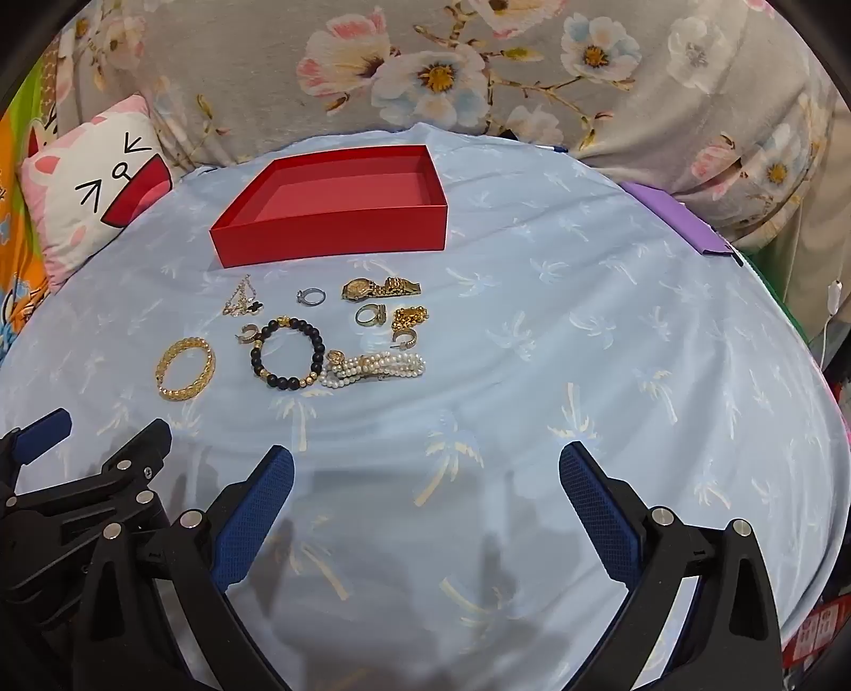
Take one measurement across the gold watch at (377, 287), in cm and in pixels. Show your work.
True size ≈ 6.2 cm
Endpoints: (341, 291), (415, 283)
Size in the image = √((415 − 341)² + (291 − 283)²) = 74 px
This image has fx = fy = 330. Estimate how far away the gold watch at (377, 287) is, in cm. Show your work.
Depth = focal length × true size ÷ size in the image = 330 × 6.2 ÷ 74 = 27.6 cm
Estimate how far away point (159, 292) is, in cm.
27.4
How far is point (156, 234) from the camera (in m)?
0.372
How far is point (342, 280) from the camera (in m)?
0.283
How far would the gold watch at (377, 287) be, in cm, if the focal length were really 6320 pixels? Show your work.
Depth = focal length × true size ÷ size in the image = 6320 × 6.2 ÷ 74 = 529.5 cm
